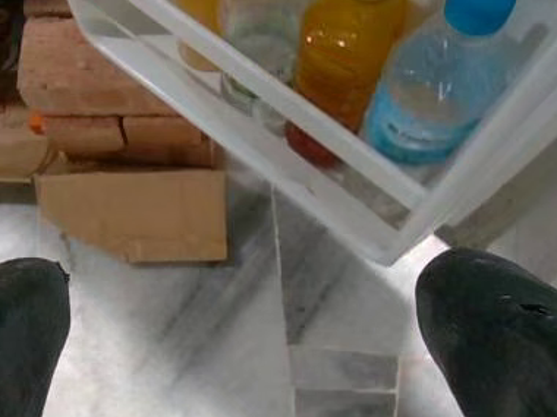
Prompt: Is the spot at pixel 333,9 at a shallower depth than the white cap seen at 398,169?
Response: I can't answer that: there isn't a white cap in the photo.

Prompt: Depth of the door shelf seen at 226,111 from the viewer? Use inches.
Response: Estimated at 17.5 inches.

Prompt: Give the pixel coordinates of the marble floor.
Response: 169,347

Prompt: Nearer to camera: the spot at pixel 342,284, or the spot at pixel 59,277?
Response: It looks like the spot at pixel 59,277 is nearer.

